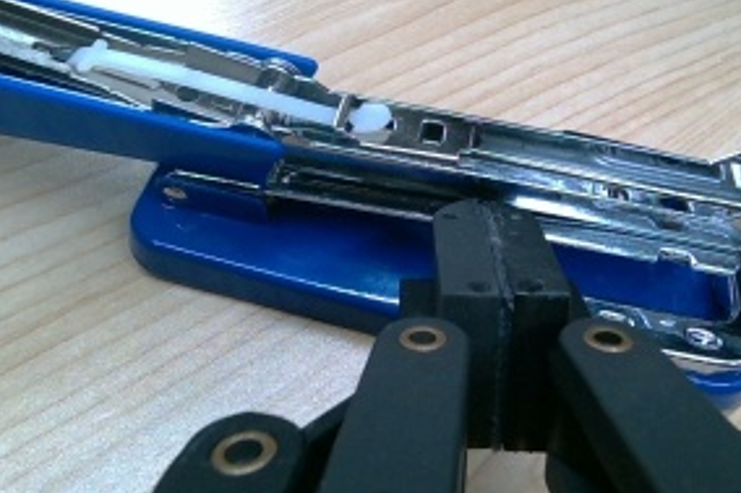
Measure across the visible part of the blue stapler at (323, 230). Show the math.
True size ≈ 4.4 cm
Opposite edges: (306, 315), (352, 95)
Size in pixels = √((352 - 306)² + (315 - 95)²) = 225 px
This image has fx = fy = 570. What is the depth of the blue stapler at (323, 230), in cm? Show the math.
Depth = focal length · true size / size in pixels = 570 · 4.4 / 225 = 11.1 cm
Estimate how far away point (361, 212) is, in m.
0.119
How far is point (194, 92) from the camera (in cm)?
10.2
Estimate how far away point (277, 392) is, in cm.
10.7
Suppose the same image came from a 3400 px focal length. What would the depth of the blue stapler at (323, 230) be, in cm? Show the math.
Depth = focal length · true size / size in pixels = 3400 · 4.4 / 225 = 66.5 cm
